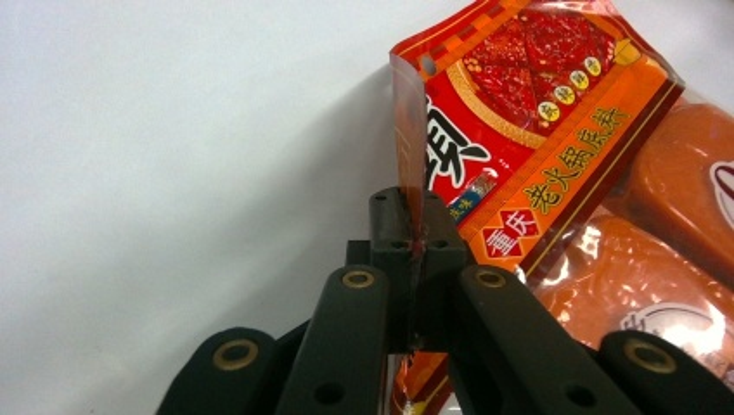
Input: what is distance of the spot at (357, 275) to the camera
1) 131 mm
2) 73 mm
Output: 2
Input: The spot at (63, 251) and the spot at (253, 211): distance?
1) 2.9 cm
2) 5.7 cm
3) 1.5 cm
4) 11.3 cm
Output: 2
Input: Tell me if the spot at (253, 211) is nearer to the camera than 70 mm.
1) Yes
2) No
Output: 2
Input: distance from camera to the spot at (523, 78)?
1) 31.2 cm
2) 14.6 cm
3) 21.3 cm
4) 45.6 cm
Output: 2
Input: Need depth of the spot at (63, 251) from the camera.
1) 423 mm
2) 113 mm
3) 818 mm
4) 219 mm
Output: 2
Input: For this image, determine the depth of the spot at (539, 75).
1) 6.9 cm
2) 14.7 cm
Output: 2
